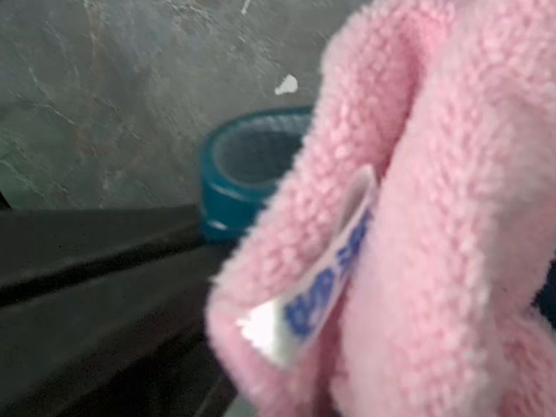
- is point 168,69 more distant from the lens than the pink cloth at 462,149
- yep
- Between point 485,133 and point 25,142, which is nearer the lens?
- point 485,133
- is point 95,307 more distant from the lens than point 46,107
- nope
